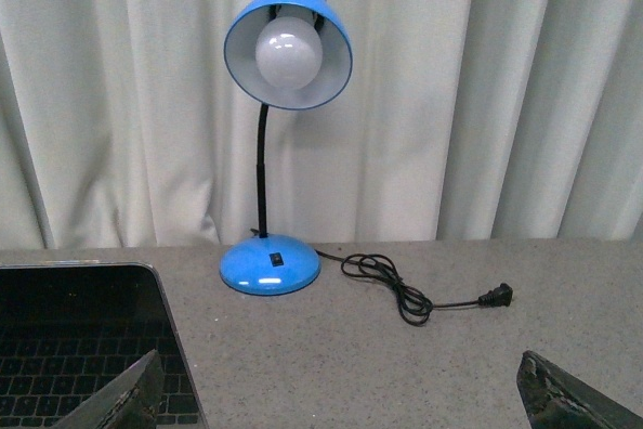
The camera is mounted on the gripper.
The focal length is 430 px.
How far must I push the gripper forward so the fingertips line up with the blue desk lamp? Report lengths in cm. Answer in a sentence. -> The approach-axis offset between the TCP and the blue desk lamp is 36.3 centimeters.
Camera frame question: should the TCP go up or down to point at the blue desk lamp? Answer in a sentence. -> To aim directly at the blue desk lamp, the end effector must shift, in its own camera frame, up.
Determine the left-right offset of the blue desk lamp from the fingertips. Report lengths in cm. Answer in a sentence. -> The lateral move that lines the hand up with the blue desk lamp is 1.7 centimeters left.
